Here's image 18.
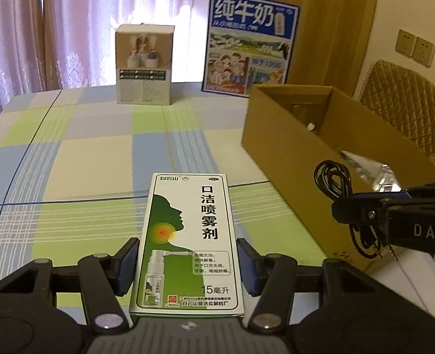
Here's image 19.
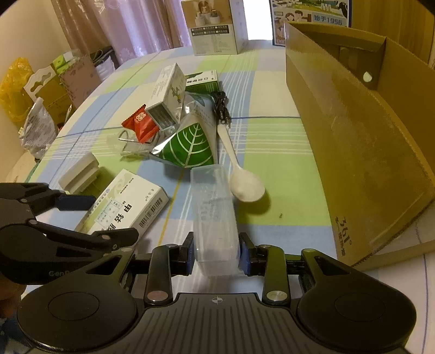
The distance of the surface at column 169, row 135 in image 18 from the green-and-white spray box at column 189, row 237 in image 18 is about 405mm.
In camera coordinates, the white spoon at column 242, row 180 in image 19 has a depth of 212mm.
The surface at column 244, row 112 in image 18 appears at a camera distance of 640mm.
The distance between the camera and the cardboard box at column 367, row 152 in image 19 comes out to 97mm.
